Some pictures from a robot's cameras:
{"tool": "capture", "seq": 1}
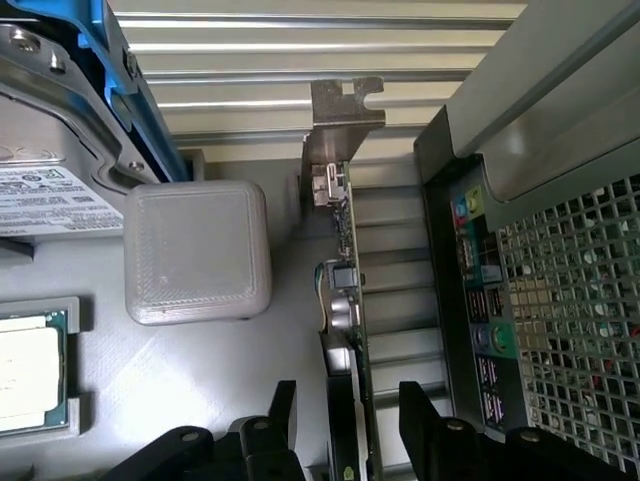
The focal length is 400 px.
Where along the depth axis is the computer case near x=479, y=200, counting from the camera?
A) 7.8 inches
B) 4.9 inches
A)
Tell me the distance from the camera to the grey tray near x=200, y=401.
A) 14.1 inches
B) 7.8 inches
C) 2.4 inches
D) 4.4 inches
B)
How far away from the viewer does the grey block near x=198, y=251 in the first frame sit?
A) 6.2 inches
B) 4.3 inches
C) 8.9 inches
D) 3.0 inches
D)
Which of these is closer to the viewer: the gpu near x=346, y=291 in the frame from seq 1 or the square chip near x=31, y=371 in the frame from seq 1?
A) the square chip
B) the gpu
B)
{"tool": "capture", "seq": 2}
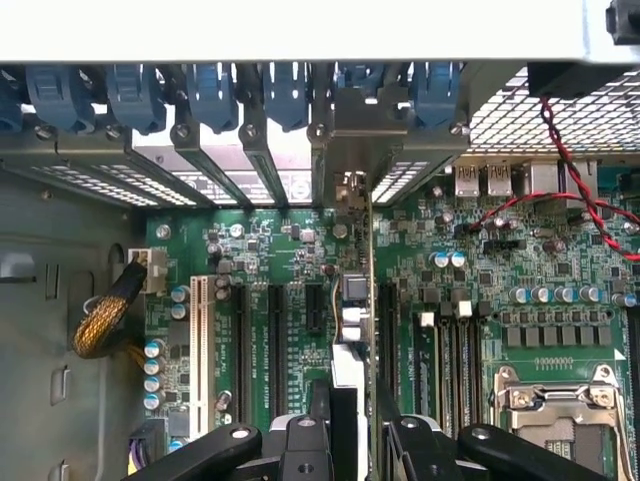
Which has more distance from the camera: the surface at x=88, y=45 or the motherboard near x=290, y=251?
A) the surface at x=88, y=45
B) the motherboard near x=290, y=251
B)
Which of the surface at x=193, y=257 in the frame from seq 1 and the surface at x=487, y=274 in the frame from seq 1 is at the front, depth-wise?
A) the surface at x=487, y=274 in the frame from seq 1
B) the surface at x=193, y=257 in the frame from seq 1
B)
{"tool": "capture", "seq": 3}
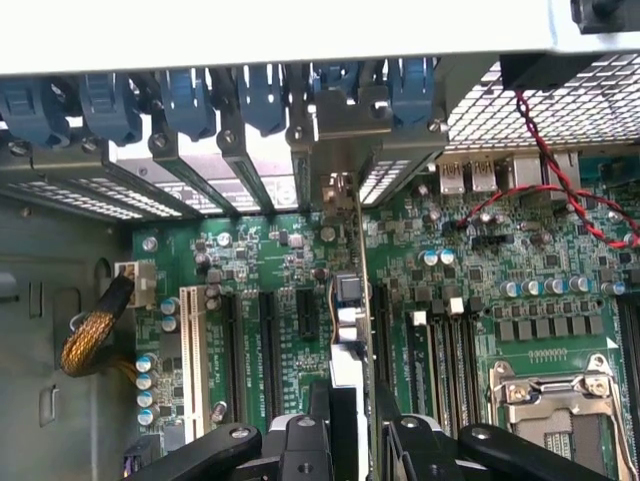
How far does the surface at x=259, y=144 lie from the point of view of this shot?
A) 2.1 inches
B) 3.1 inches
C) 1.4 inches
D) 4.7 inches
D)
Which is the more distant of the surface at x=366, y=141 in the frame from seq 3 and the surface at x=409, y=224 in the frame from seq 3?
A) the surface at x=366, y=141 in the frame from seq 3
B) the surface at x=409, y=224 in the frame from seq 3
B)
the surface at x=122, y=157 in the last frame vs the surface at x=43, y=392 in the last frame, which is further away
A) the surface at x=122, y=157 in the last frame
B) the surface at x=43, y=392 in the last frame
B)
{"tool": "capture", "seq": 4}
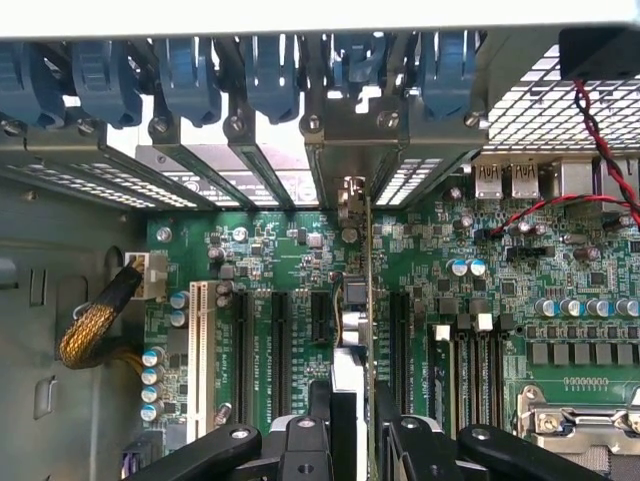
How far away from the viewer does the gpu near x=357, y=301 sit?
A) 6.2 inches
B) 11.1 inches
A)
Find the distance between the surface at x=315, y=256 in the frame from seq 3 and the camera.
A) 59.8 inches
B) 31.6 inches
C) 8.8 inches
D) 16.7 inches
C)
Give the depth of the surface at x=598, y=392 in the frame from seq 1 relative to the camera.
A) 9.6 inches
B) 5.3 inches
B)
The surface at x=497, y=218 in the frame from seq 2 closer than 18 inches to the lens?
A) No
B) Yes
B)
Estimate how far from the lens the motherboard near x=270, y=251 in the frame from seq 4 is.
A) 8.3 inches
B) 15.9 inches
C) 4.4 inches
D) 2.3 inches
A)
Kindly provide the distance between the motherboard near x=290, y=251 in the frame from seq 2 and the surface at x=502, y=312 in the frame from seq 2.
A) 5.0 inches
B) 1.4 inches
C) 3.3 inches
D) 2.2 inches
A)
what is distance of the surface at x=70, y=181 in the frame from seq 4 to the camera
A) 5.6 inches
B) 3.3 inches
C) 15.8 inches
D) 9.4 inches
A)
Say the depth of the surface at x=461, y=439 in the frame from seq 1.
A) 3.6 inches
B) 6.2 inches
A)
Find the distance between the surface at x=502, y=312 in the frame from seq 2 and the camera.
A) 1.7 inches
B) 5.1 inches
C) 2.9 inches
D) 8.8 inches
D)
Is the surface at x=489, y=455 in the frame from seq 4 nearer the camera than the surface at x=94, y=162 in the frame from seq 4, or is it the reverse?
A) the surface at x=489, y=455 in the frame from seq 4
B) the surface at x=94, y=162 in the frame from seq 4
A)
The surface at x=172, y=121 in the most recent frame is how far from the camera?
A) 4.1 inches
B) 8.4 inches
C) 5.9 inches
A)
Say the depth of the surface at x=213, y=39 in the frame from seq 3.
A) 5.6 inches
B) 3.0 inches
B)
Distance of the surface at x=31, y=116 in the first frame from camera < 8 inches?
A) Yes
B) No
A)
